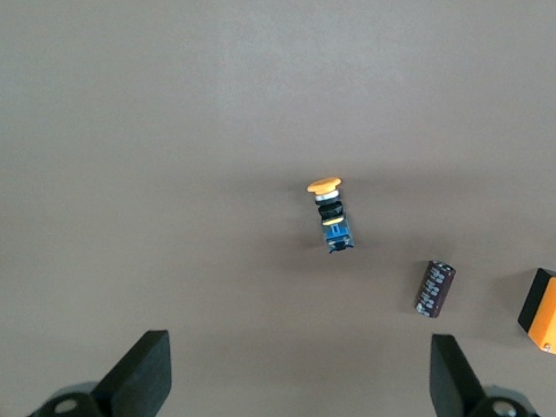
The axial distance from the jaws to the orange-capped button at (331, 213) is 33 centimeters.
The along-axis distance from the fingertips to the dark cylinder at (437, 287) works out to 34 centimeters.
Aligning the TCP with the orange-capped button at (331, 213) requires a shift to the right.
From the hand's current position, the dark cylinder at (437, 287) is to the right.
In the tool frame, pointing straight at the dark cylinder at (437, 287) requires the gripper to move down.
